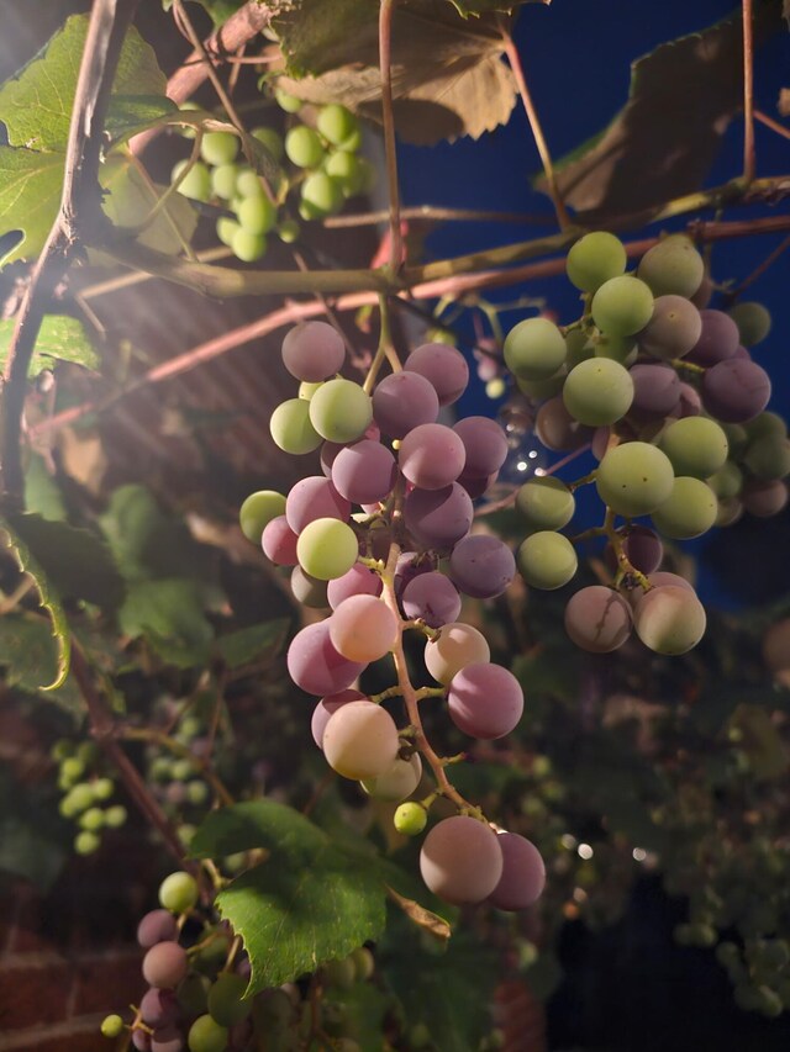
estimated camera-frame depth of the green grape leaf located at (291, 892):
22.5 centimeters.
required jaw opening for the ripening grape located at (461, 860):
1.8 centimeters.
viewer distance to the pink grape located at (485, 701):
18.2 centimeters.
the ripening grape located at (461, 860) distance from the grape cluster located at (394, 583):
6.4 centimeters.
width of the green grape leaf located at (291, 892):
5.0 centimeters.
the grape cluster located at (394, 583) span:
13.3 centimeters.
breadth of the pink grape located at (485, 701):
1.7 centimeters.
